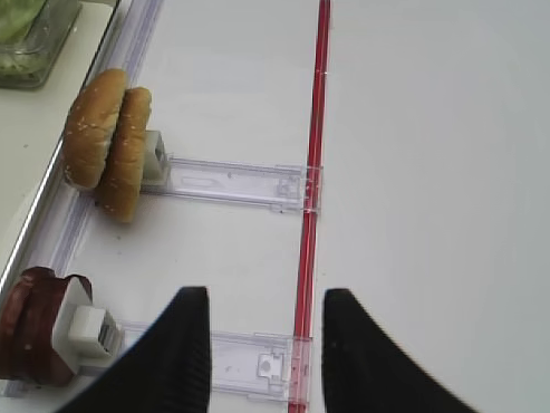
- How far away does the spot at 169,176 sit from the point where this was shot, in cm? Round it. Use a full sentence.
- The distance between the lens and the spot at 169,176 is 41cm.
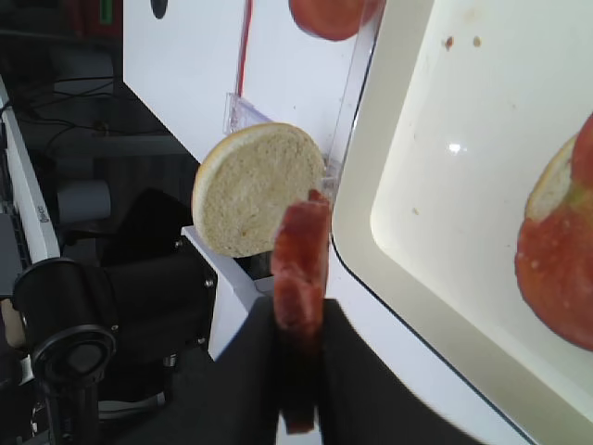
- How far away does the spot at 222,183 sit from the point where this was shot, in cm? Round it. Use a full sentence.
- The distance between the lens and the spot at 222,183 is 26cm.
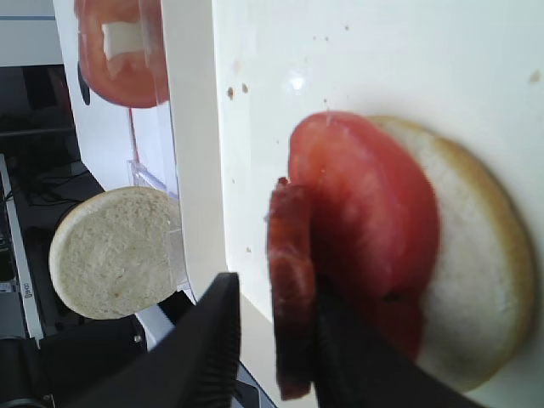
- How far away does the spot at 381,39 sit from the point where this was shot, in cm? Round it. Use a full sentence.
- The distance between the lens and the spot at 381,39 is 13cm.
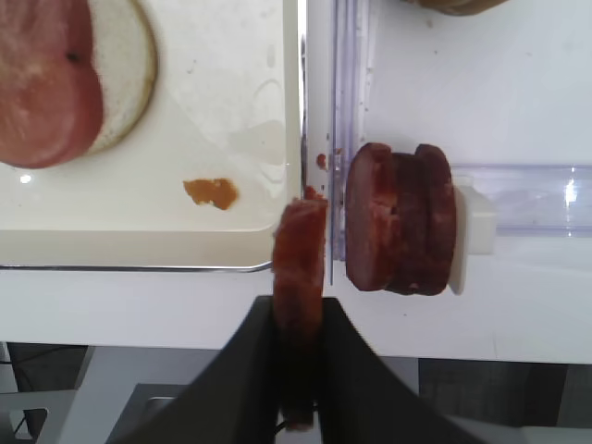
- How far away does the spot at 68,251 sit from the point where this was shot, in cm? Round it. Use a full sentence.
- The distance between the lens and the spot at 68,251 is 22cm.
